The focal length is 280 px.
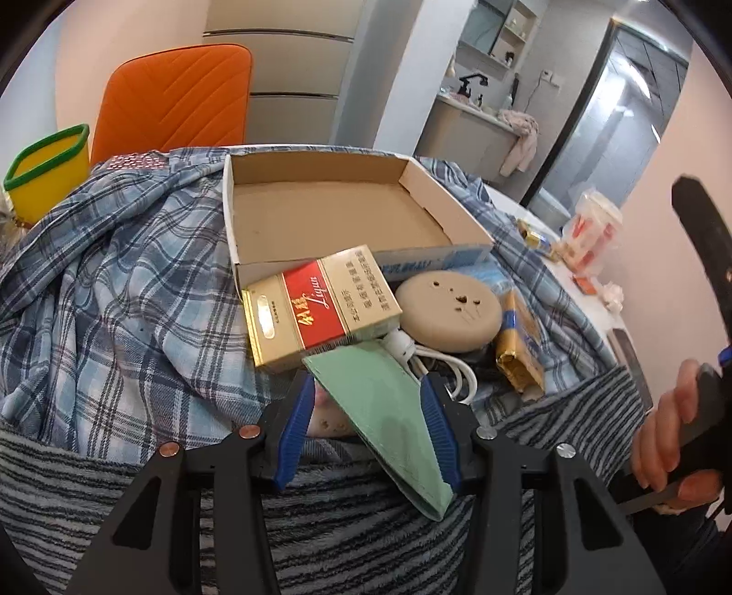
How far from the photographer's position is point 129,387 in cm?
12.1

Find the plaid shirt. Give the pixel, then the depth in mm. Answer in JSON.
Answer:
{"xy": [124, 298], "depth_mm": 149}

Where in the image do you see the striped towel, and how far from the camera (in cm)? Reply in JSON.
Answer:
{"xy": [313, 530], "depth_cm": 8.5}

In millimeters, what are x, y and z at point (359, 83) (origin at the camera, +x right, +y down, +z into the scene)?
(-23, -1147, 1120)

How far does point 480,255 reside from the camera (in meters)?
0.264

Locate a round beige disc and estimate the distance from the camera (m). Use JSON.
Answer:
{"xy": [449, 311], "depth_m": 0.190}

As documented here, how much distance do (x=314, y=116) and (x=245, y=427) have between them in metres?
1.099

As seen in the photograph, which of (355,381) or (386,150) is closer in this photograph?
(355,381)

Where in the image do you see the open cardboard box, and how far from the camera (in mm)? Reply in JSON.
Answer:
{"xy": [339, 220], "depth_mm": 280}

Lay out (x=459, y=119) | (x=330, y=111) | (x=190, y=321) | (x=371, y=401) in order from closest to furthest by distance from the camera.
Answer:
1. (x=371, y=401)
2. (x=190, y=321)
3. (x=330, y=111)
4. (x=459, y=119)

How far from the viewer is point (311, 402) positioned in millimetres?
103

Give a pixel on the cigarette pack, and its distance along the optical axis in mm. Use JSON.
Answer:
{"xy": [316, 307], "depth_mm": 163}

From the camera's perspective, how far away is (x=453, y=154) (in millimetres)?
1337

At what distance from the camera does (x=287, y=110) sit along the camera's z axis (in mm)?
807

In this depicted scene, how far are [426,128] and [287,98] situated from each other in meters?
0.801

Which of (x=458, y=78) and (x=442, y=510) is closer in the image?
(x=442, y=510)

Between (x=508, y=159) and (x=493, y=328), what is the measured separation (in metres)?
1.794

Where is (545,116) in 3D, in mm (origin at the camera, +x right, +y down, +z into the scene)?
(1245, -1305, 1301)

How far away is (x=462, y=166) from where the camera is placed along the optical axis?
1430mm

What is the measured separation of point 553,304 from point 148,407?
36.7 centimetres

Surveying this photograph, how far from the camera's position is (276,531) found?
82 millimetres

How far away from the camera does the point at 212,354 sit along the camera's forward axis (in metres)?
0.153

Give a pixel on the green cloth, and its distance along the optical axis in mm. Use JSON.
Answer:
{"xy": [389, 412], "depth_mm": 126}
